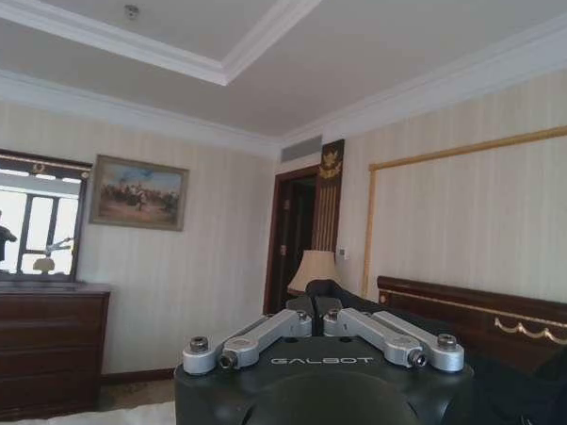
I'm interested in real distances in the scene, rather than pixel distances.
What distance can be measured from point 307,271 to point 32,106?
2.552 metres

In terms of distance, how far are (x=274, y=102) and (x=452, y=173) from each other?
5.122 feet

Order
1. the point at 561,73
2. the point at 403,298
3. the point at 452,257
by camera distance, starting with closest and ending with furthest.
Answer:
1. the point at 561,73
2. the point at 452,257
3. the point at 403,298

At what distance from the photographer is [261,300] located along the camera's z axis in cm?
397.4

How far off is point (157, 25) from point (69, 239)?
6.097 feet

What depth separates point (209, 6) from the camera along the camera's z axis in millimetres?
2058

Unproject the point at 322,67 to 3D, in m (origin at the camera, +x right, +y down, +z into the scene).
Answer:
(0.255, -0.942, 2.420)

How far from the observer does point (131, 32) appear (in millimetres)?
2411

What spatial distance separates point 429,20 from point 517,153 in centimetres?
79.9

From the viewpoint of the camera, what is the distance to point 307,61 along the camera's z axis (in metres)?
2.353

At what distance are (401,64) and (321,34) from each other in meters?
0.580

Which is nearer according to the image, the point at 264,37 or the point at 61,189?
the point at 264,37

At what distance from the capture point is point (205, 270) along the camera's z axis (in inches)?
145.15

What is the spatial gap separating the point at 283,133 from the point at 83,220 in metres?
2.050

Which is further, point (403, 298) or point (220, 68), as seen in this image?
point (220, 68)

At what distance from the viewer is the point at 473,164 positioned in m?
2.048

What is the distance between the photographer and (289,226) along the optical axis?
12.899 ft

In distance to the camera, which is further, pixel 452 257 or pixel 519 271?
pixel 452 257

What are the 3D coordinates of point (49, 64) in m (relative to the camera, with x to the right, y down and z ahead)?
(-1.669, -1.055, 2.682)

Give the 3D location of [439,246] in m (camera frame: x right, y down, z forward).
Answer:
(0.923, 0.201, 2.170)

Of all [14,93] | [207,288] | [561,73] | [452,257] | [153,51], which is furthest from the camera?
[207,288]

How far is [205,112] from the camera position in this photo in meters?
3.445

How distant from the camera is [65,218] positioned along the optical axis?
306.2 cm
